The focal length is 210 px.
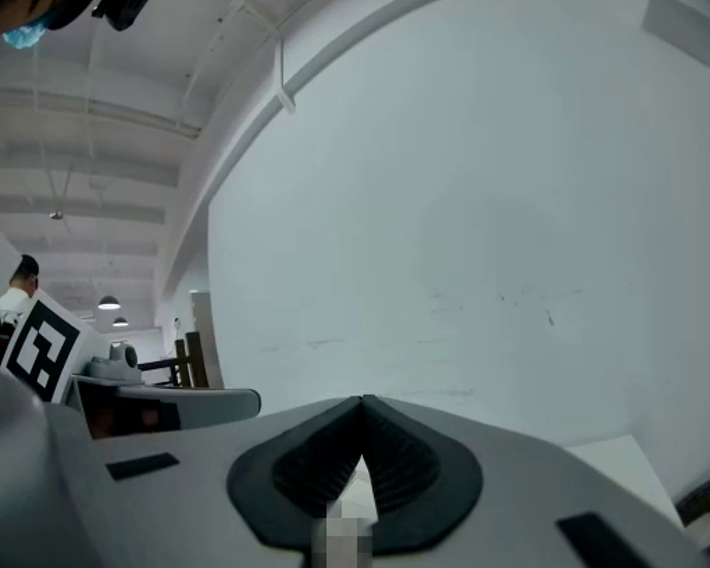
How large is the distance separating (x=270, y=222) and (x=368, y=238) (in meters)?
0.473

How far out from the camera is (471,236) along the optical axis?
37.1 centimetres

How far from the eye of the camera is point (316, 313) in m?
0.611

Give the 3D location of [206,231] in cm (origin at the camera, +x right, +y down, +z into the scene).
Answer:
(-136.4, -49.6, 169.1)

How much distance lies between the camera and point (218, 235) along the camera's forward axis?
115.2 cm

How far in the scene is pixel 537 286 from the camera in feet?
0.977

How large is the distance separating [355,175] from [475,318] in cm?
46.5

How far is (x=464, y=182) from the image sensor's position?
0.378 metres

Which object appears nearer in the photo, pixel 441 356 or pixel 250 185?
pixel 441 356

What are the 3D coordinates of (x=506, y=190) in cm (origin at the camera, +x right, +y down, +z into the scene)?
(28.5, -18.0, 32.9)

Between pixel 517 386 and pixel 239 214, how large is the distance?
123.5 cm

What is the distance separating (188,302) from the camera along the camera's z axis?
3.745 m

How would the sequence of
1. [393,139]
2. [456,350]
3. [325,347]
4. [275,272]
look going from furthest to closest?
[275,272]
[325,347]
[393,139]
[456,350]

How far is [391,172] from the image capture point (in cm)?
47.8

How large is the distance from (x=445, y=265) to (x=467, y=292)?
0.225 feet

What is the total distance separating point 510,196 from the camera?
0.326m

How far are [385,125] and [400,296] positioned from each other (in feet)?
1.493

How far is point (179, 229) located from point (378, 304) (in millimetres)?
2536

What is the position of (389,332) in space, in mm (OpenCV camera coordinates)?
(79, 111, 468)

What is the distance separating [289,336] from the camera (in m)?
0.686

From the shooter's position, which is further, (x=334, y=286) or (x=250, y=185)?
(x=250, y=185)

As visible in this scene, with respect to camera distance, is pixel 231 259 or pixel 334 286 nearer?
pixel 334 286

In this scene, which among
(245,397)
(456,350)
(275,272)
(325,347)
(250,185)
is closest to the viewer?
(245,397)
